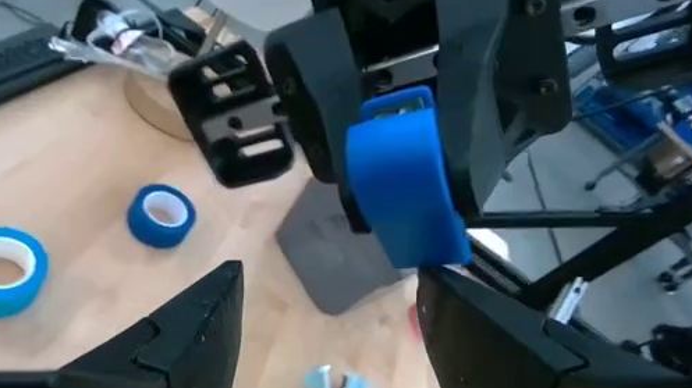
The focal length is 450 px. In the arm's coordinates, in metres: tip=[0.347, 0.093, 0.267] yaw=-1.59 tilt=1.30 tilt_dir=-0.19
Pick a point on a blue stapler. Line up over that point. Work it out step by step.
Blue stapler: at (403, 192)
Spot straight below the gripper: (327, 275)
Gap right in the image: about -0.005 m, ignoring height (the point only appears right of the landing spot because of the viewpoint)
Gap up in the image: about -0.006 m, ignoring height (the point only appears above the landing spot because of the viewpoint)
Image right, in the arm's axes = (cos(yaw), sin(yaw)) = (cos(-1.59), sin(-1.59)) = (-0.019, -1.000)
Image up, in the arm's axes = (-sin(yaw), cos(yaw)) = (1.000, -0.019)
Move = gap right * image right + gap up * image up = -0.005 * (-0.019, -1.000) + (-0.006) * (1.000, -0.019) = (-0.006, 0.005) m
Target = tip + move = (0.347, 0.093) + (-0.006, 0.005) = (0.341, 0.098) m
Distance to move = sqrt((-0.006)^2 + 0.005^2) = 0.008 m
Lined up already (within 0.02 m)? 0.008 < 0.02, so yes
